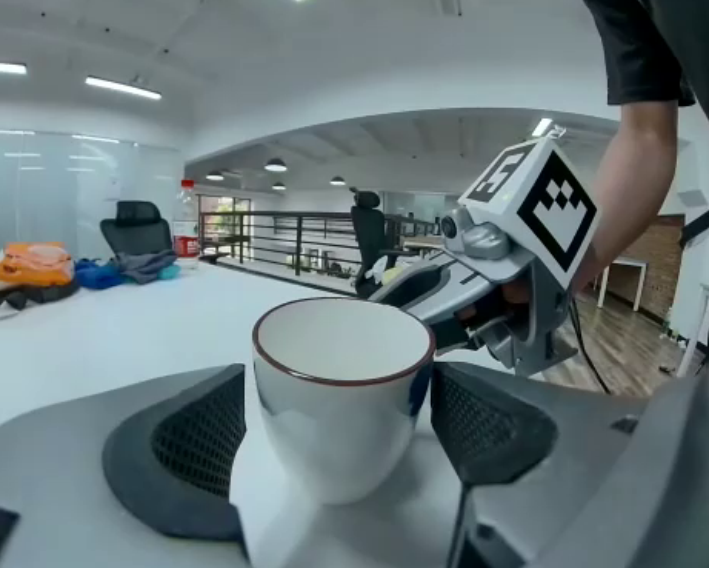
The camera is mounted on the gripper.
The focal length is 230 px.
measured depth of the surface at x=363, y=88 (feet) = 7.5
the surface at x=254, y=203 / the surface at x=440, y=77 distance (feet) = 15.2
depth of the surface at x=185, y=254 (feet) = 1.6
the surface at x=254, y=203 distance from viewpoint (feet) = 16.6
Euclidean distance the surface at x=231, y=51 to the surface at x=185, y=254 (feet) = 15.2
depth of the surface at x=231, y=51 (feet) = 8.2
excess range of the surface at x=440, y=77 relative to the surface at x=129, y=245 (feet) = 2.6
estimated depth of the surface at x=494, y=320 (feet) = 0.5
